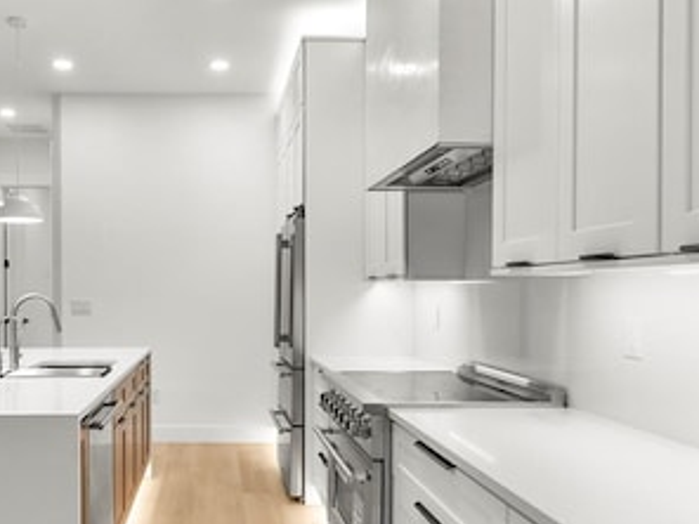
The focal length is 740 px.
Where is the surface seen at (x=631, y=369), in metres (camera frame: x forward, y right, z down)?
(2.16, 0.76, 0.30)

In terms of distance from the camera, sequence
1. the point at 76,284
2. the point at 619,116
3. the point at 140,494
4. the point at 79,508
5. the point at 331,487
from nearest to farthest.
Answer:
the point at 619,116, the point at 79,508, the point at 331,487, the point at 140,494, the point at 76,284

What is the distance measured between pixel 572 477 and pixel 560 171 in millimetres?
802

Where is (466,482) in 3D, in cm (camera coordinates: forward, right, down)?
(178, 27, 52)

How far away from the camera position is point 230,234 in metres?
6.17

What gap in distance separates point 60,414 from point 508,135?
64.5 inches

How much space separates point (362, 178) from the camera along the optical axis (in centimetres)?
460

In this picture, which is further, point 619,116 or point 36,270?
point 36,270

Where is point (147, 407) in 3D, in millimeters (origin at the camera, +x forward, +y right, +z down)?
(4609, -1315, 943)

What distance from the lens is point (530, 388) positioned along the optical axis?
2.67 metres

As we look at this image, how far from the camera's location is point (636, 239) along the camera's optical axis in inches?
65.5

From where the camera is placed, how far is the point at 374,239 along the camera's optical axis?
4.31 m

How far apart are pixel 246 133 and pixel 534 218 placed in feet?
14.4

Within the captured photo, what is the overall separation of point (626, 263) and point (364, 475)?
122 cm

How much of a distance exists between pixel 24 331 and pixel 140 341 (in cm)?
276

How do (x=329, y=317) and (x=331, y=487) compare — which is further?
(x=329, y=317)

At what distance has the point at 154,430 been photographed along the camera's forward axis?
19.3 ft

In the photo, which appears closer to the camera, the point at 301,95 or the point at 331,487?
the point at 331,487

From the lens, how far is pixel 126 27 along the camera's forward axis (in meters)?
4.59

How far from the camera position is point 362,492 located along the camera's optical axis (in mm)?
2559

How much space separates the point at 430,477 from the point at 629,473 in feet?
1.81

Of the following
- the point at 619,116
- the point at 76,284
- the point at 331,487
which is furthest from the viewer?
the point at 76,284

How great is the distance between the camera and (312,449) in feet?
14.4
